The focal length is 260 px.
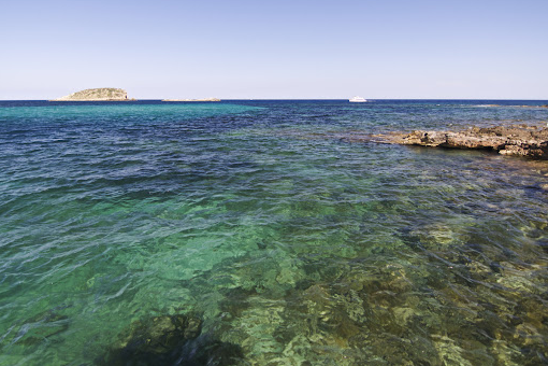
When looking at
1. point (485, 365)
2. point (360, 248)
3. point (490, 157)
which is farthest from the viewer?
point (490, 157)

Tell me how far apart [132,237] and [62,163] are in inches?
442

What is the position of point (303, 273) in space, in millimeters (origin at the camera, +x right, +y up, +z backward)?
(670, -2038, -6117)

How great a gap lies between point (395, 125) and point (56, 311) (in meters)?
39.4

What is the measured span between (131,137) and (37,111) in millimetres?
59417

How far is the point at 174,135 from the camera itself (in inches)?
1082

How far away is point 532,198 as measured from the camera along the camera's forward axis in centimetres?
1013

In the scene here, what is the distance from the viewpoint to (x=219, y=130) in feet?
102

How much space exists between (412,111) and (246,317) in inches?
2957

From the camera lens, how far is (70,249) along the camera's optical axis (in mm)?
6920

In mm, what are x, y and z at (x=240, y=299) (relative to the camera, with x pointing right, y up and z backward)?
(-678, -2321, -5435)

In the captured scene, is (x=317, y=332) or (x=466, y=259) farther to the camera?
(x=466, y=259)

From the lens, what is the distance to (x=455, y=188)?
11.4m

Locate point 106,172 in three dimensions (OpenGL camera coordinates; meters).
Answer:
(-8.44, 0.55, -13.32)

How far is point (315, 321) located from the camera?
4.86m

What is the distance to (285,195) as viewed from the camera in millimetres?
10634

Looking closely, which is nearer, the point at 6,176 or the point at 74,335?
the point at 74,335

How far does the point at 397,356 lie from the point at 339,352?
863 mm

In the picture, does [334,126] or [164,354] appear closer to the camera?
[164,354]

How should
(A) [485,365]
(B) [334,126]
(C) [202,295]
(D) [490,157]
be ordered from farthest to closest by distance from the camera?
(B) [334,126] → (D) [490,157] → (C) [202,295] → (A) [485,365]

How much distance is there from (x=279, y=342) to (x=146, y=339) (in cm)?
224

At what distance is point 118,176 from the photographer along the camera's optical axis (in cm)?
1281

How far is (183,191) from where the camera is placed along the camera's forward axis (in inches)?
435
